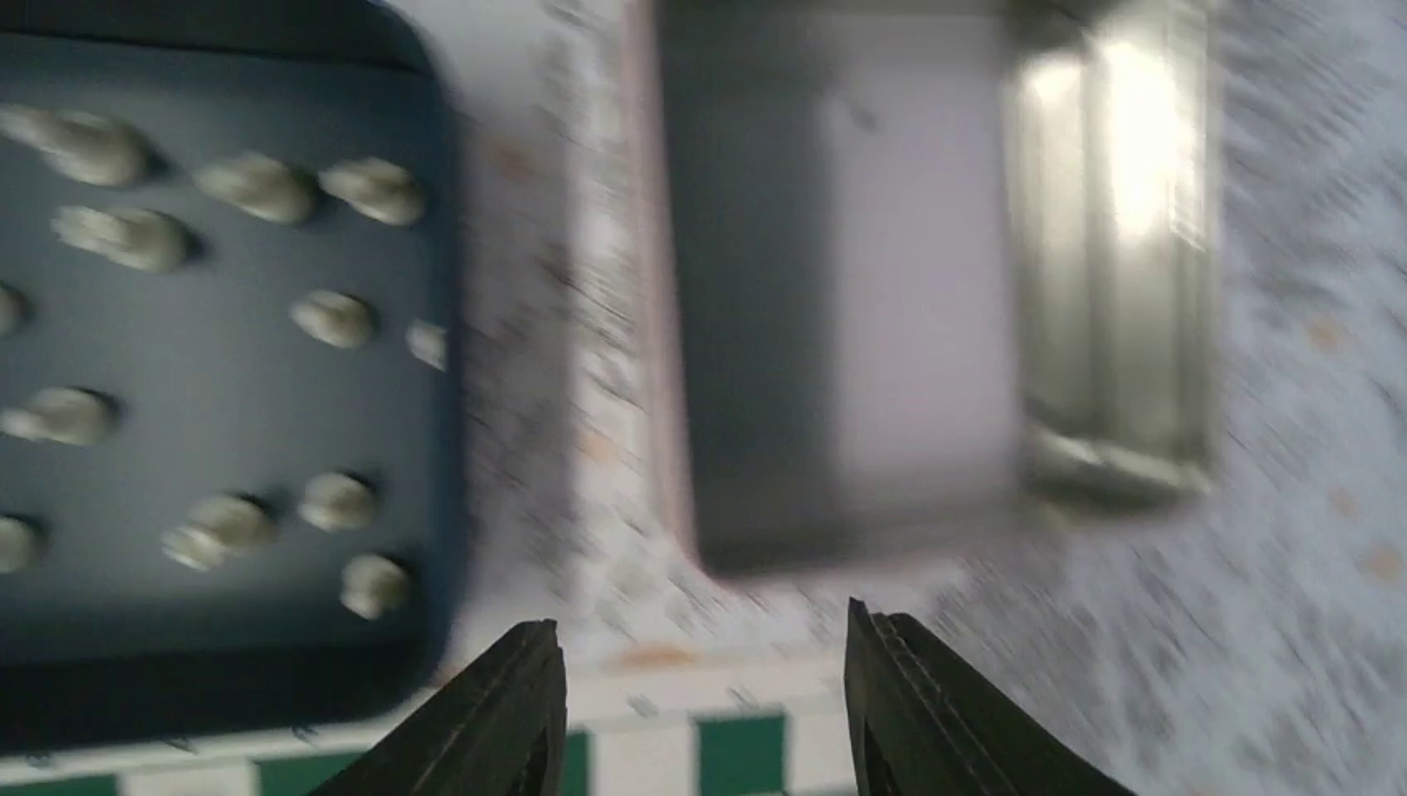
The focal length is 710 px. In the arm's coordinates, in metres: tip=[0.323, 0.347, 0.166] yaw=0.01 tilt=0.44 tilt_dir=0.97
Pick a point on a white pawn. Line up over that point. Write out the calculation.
White pawn: at (65, 415)
Spot straight below the gripper: (608, 468)
Gap right in the image ~ -0.155 m
Gap up in the image ~ 0.025 m
Image right, in the arm's axes = (cos(yaw), sin(yaw)) = (cos(0.01), sin(0.01)) = (1.000, 0.010)
Image up, in the arm's axes = (-sin(yaw), cos(yaw)) = (-0.010, 1.000)
Move = gap right * image right + gap up * image up = -0.155 * (1.000, 0.010) + 0.025 * (-0.010, 1.000) = (-0.155, 0.023) m
New position = tip + move = (0.323, 0.347) + (-0.155, 0.023) = (0.168, 0.370) m
Length of the move = sqrt((-0.155)**2 + 0.023**2) = 0.157 m
Lined up to begin with (within 0.02 m)? 0.157 >= 0.02, so no
